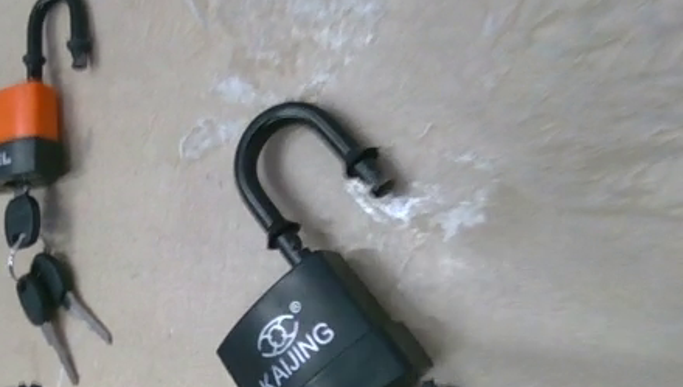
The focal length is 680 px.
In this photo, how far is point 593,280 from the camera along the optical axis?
0.19 metres

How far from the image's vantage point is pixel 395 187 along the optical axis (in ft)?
0.72

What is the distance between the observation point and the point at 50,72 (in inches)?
11.67

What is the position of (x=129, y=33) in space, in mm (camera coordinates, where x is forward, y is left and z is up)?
(275, 87, 65)

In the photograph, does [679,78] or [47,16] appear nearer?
[679,78]

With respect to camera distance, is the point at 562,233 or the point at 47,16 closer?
the point at 562,233

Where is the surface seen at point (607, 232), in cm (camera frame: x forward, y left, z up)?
(19.1, -7.0, -1.1)

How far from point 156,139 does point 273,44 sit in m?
0.06

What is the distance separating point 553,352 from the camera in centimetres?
19.4

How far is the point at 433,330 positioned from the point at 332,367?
36 mm

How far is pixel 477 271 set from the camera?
20.5 centimetres

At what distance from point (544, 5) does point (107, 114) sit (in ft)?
0.56

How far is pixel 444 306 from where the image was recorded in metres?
0.21

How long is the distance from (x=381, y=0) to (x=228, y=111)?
66 millimetres

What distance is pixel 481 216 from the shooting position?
8.10 inches

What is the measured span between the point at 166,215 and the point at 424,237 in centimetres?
10.6

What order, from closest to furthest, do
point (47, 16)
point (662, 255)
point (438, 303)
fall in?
point (662, 255) < point (438, 303) < point (47, 16)

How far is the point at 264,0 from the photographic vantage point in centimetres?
24.5

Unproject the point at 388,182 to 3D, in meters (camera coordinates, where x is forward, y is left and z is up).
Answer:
(0.212, -0.014, 0.003)

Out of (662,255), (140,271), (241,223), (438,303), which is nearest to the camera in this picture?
(662,255)

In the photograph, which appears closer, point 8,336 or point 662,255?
point 662,255

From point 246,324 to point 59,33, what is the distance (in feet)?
0.56

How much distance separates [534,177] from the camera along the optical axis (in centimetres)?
20.0
